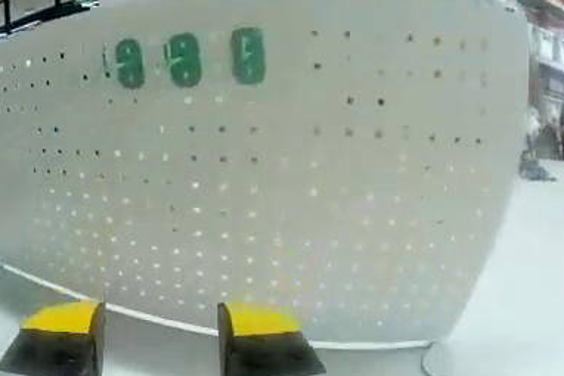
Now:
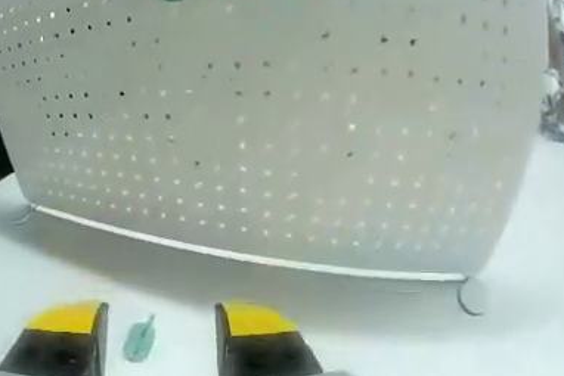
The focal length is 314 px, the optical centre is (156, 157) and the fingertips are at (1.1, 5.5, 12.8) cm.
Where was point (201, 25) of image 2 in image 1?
[161, 116]
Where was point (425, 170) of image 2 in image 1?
[392, 233]
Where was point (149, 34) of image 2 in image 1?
[108, 121]
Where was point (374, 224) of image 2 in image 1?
[336, 286]
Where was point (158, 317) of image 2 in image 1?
out of view
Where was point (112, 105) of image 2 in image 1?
[75, 181]
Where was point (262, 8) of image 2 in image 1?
[222, 100]
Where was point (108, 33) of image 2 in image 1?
[68, 115]
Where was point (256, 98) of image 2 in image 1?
[217, 178]
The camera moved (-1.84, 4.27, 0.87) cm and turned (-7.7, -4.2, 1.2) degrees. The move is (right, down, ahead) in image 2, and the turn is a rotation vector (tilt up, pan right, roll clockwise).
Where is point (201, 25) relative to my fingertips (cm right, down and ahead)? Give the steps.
In image 1: (161, 116)
Lens distortion: too large to triangulate
Estimated depth ≈ 25.6 cm
Right of the camera ≈ 3.9 cm
Down from the camera ≈ -11.6 cm
Offset = (right, down, depth) - fingertips = (3.9, -11.6, 25.6) - (1.1, 5.5, 12.8) = (2.8, -17.1, 12.8) cm
Between the fingers? no
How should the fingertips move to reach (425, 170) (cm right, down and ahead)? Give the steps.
In image 1: (392, 233)
Lens distortion: too large to triangulate
Estimated depth ≈ 20.7 cm
Right of the camera ≈ 24.6 cm
Down from the camera ≈ 1.2 cm
Offset = (right, down, depth) - fingertips = (24.6, 1.2, 20.7) - (1.1, 5.5, 12.8) = (23.5, -4.3, 7.9) cm
Between the fingers? no
